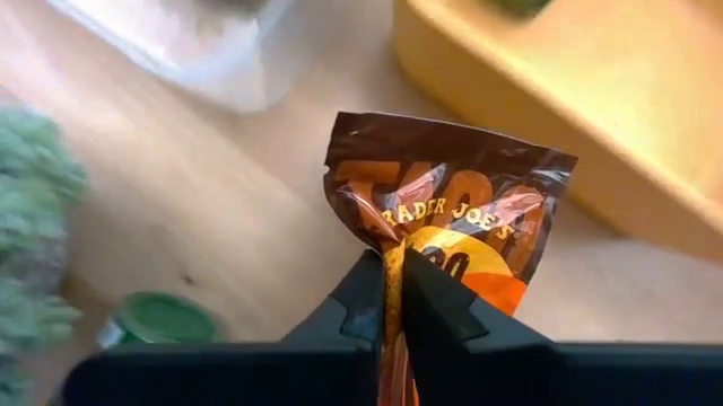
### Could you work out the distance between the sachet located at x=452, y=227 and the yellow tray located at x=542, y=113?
Roughly 2.2 in.

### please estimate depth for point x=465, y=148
Roughly 4.2 in.

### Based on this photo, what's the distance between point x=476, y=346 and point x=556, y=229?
Roughly 6.2 in.

